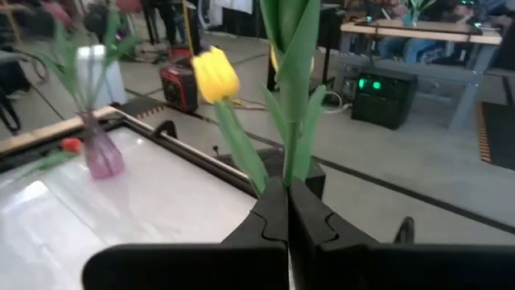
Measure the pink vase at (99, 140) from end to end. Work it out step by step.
Real span ≈ 13.4 cm
Edge pixels: (93, 114), (108, 177)
Span in the image = √((108 − 93)² + (177 − 114)²) = 65 px
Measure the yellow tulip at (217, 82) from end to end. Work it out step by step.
Real span ≈ 4.5 cm
Edge pixels: (201, 54), (227, 98)
Span in the image = √((227 − 201)² + (98 − 54)²) = 51 px
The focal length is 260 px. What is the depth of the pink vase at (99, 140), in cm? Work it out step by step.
Distance from the camera = focal length × real span ÷ span in the image = 260 × 13.4 ÷ 65 = 53.6 cm
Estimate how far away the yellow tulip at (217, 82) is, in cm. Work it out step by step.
Distance from the camera = focal length × real span ÷ span in the image = 260 × 4.5 ÷ 51 = 22.9 cm
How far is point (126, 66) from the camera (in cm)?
428.8
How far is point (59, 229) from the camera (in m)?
0.43
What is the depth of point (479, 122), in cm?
260.3
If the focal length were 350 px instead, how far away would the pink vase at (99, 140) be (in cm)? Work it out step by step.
Distance from the camera = focal length × real span ÷ span in the image = 350 × 13.4 ÷ 65 = 72.2 cm
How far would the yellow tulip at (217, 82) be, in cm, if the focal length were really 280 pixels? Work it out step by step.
Distance from the camera = focal length × real span ÷ span in the image = 280 × 4.5 ÷ 51 = 24.7 cm
